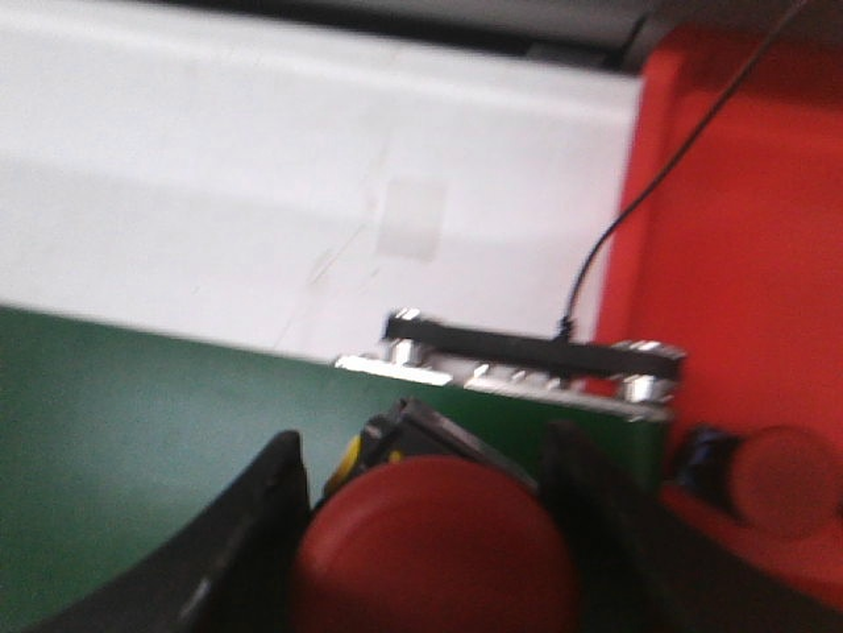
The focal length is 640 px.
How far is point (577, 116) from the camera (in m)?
0.329
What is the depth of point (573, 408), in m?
0.235
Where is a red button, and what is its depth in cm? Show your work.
Location: (435, 561)
Edge pixels: (302, 544), (563, 544)
Apparent span = 563 - 302 = 261 px
True span ≈ 3.6 cm
Depth = focal length · true span / apparent span = 640 · 3.6 / 261 = 8.8 cm
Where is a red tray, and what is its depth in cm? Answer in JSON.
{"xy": [738, 264], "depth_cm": 30.9}
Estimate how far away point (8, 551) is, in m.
0.238
